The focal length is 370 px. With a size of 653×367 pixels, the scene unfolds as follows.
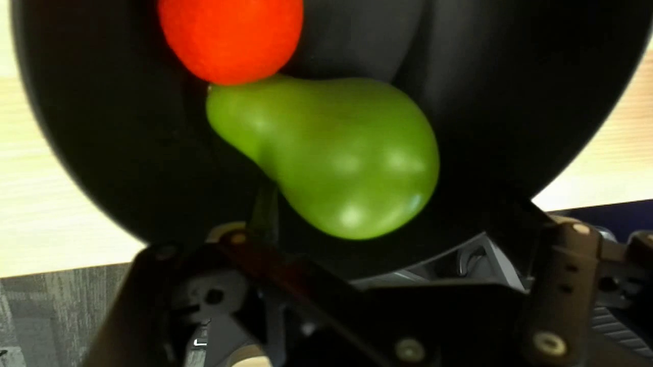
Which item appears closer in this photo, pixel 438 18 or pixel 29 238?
pixel 438 18

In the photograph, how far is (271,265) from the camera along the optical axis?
9.5 cm

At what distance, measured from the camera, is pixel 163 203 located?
13.5 cm

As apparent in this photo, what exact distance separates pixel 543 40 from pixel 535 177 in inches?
2.13

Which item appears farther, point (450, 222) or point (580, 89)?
point (450, 222)

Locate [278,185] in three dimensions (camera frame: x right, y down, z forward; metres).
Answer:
(-0.020, 0.000, 0.148)

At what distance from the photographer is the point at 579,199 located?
0.275 meters

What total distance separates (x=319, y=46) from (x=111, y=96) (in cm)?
8.3

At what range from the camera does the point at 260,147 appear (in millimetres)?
145

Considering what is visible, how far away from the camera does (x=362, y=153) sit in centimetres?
12.8

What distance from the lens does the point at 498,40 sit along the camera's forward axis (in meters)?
0.157

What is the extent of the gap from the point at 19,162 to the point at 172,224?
0.314 feet

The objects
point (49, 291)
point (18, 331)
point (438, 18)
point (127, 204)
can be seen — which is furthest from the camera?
point (18, 331)

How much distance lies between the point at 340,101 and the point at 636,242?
10.1 centimetres

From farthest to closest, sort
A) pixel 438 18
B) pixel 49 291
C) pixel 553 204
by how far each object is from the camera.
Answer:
pixel 49 291 > pixel 553 204 > pixel 438 18

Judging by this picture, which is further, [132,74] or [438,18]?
[438,18]

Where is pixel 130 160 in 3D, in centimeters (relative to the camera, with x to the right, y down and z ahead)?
(-6.5, -0.8, 12.4)

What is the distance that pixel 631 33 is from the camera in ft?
0.398

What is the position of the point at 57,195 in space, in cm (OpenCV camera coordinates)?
(-13.6, 0.5, 18.8)

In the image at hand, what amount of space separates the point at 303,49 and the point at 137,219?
0.093 meters

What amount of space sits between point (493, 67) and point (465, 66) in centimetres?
1.2

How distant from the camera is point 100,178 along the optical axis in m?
0.111

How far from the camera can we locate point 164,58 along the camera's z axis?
0.443 feet
